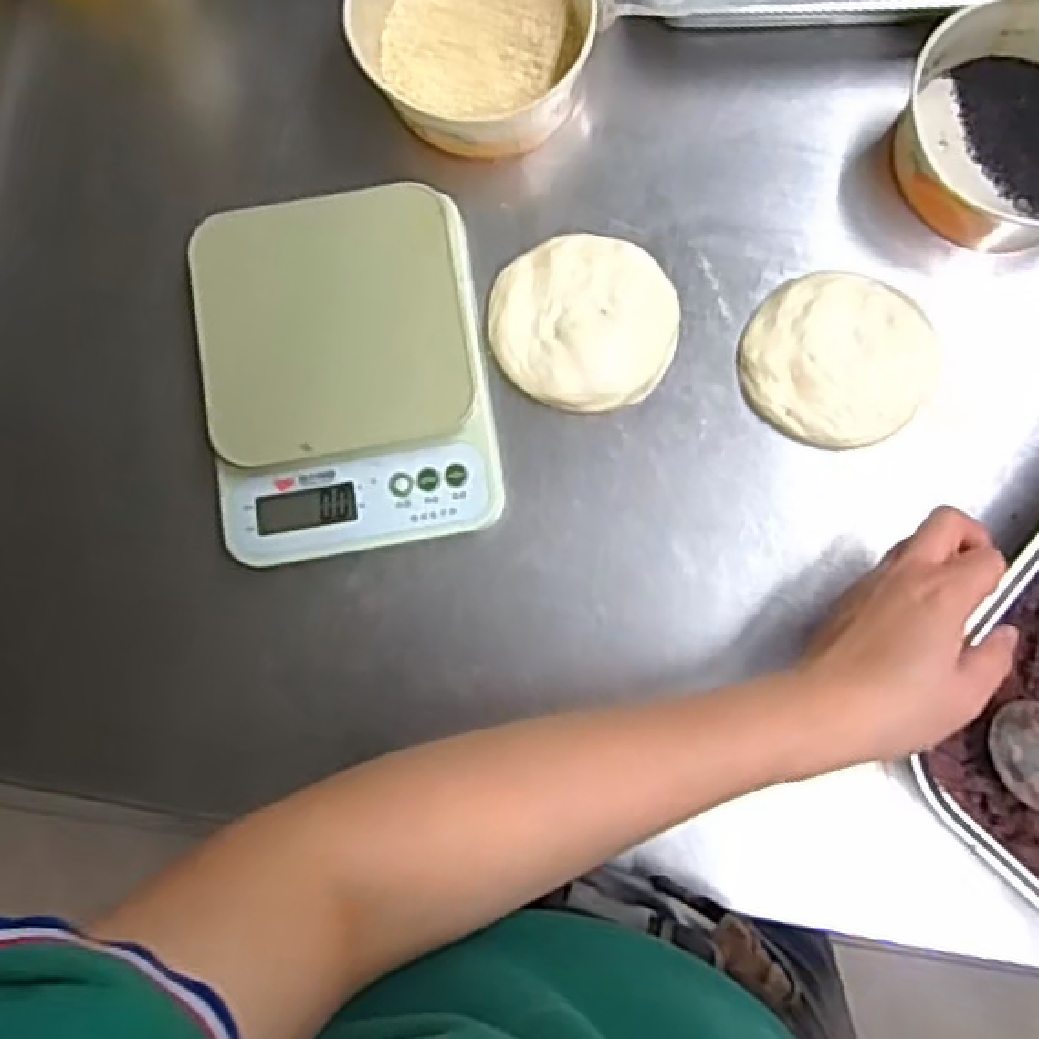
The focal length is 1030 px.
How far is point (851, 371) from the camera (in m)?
0.572
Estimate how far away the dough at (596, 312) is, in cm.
58.0
